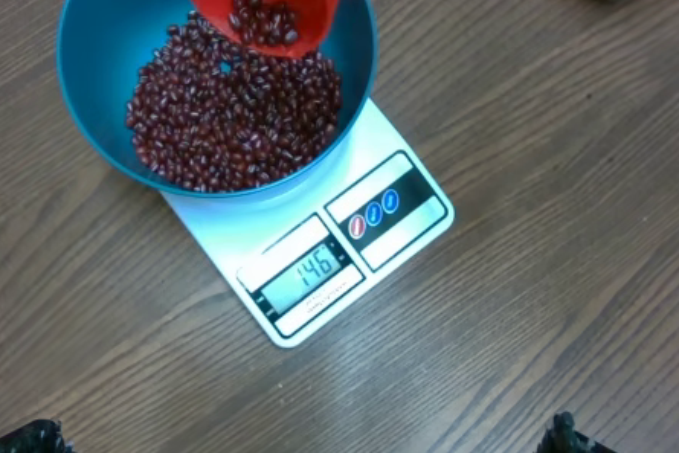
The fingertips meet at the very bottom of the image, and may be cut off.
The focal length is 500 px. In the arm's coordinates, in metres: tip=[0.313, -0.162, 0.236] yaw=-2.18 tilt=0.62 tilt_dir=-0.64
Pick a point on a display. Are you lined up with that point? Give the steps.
Display: pixel (310, 273)
Going straight down, the gripper lands at: (300, 381)
Gap right in the image ≈ 0.006 m
Gap up in the image ≈ 0.071 m
Image right, in the arm's axes = (cos(yaw), sin(yaw)) = (cos(-2.18), sin(-2.18)) = (-0.572, -0.820)
Image up, in the arm's axes = (-sin(yaw), cos(yaw)) = (0.820, -0.572)
Move = gap right × image right + gap up × image up = 0.006 × (-0.572, -0.820) + 0.071 × (0.820, -0.572) = (0.055, -0.046) m
New position = tip + move = (0.313, -0.162) + (0.055, -0.046) = (0.368, -0.208) m
Length of the move = √(0.055² + (-0.046)²) = 0.072 m
Lined up (within 0.02 m)? 0.072 ≥ 0.02, so no
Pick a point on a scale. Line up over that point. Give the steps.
Scale: pixel (351, 250)
Going straight down, the gripper lands at: (300, 381)
Gap right in the image ≈ 0.033 m
Gap up in the image ≈ 0.087 m
Image right, in the arm's axes = (cos(yaw), sin(yaw)) = (cos(-2.18), sin(-2.18)) = (-0.572, -0.820)
Image up, in the arm's axes = (-sin(yaw), cos(yaw)) = (0.820, -0.572)
Move = gap right × image right + gap up × image up = 0.033 × (-0.572, -0.820) + 0.087 × (0.820, -0.572) = (0.052, -0.077) m
New position = tip + move = (0.313, -0.162) + (0.052, -0.077) = (0.365, -0.239) m
Length of the move = √(0.052² + (-0.077)²) = 0.093 m
Lined up to begin with (within 0.02 m)? 0.093 ≥ 0.02, so no
